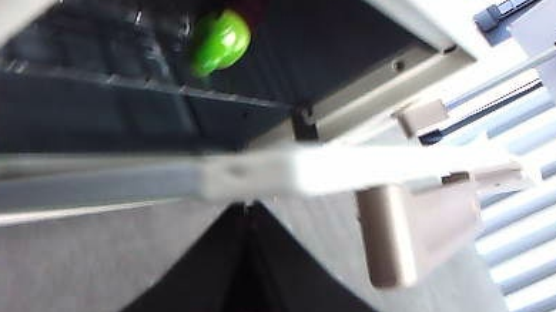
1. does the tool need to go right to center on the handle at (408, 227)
Yes
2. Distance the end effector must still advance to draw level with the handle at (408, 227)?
~2.0 in
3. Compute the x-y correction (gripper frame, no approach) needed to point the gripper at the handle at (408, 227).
Right 1.7 in and down 1.1 in
